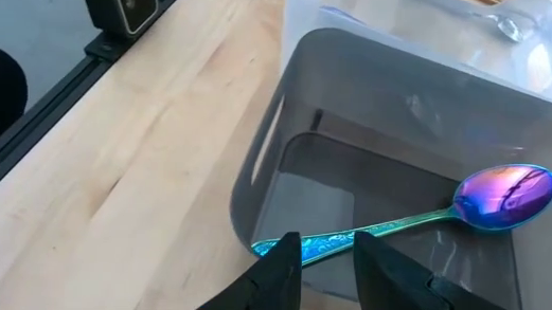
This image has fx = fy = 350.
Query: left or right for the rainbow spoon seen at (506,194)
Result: Right.
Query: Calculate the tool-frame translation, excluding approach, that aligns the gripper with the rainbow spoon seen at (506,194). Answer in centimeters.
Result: Right: 11.9 cm; down: 2.5 cm.
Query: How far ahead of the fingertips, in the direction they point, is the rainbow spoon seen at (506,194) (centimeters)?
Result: Approx. 10.3 cm.
